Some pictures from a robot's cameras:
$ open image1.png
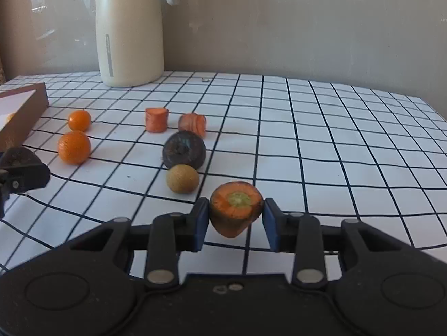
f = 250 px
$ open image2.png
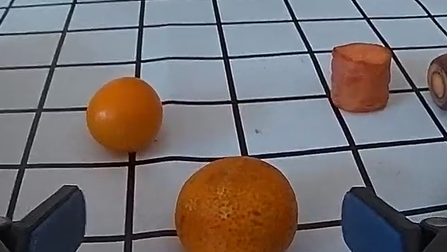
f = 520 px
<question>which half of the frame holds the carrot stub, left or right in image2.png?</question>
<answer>Right</answer>
